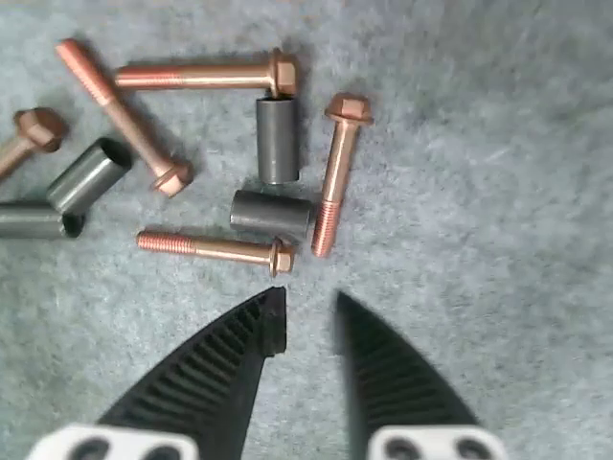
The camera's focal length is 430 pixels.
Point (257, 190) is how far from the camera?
roughly 7.8 in
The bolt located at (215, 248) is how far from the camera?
roughly 8.0 in
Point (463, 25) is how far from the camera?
roughly 6.8 in
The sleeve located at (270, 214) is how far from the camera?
roughly 7.4 in
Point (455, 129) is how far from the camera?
roughly 7.4 in
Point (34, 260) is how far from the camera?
roughly 8.4 in
